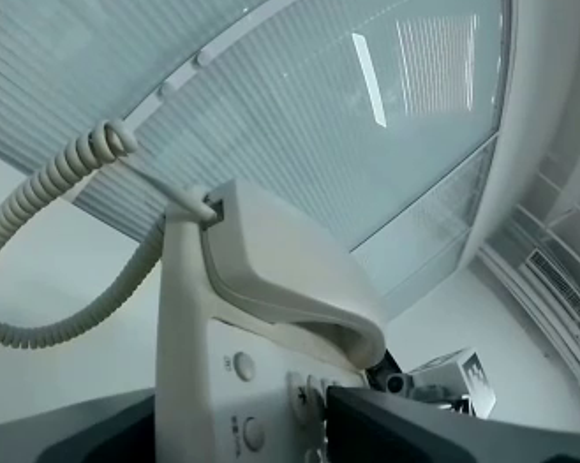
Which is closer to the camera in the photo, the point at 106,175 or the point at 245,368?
the point at 245,368

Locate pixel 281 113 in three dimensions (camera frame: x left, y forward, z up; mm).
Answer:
(19, 672, 307)

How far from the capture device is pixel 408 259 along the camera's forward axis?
1841 mm

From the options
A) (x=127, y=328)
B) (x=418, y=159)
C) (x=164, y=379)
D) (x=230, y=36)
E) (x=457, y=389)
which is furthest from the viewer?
(x=418, y=159)

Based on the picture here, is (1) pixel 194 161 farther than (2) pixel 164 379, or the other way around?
(1) pixel 194 161

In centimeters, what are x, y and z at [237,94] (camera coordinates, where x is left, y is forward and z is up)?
(11.6, 58.4, 32.2)

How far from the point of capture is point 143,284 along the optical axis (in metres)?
0.527

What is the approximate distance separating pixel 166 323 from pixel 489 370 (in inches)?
151.53

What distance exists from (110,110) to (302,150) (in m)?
0.513

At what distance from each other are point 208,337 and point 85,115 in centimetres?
59.1

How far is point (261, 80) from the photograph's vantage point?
1.941ft

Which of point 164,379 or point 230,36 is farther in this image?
point 230,36

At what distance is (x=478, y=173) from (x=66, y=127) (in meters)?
1.978

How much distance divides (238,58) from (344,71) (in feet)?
0.983

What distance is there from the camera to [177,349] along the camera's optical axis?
0.062 metres

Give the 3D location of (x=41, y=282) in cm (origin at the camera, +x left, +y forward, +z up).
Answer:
(36.9, 29.3, -6.6)

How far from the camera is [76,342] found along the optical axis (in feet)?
0.947

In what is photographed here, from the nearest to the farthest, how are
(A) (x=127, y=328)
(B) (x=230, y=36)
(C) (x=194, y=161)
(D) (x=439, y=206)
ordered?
1. (A) (x=127, y=328)
2. (B) (x=230, y=36)
3. (C) (x=194, y=161)
4. (D) (x=439, y=206)

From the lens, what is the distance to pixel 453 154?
1.210 meters

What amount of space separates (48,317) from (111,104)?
0.420 m

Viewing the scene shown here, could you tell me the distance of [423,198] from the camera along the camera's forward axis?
131.4cm

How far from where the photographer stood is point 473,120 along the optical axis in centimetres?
112.1

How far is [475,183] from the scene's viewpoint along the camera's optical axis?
1.599 metres
